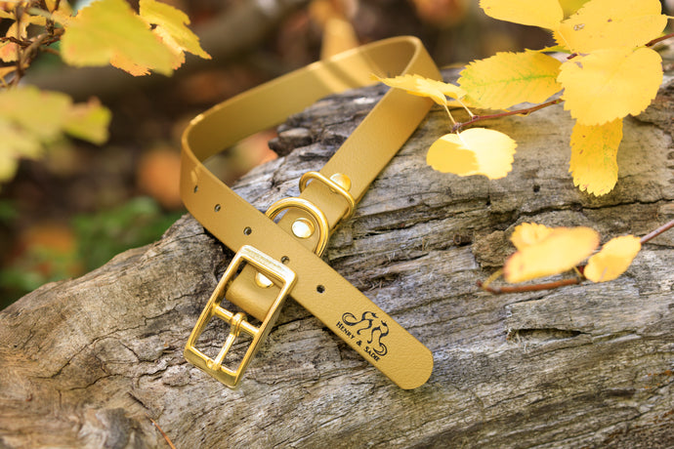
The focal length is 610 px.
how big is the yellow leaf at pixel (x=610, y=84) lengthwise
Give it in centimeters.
about 3.4 cm

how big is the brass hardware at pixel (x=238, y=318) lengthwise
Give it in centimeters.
about 4.8 cm

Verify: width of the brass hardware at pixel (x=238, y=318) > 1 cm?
yes

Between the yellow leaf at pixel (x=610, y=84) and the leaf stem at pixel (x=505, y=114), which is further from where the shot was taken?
the leaf stem

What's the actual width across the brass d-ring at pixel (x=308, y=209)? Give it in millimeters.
about 23 mm

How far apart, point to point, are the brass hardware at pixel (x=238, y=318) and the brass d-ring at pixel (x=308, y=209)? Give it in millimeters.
about 49 mm

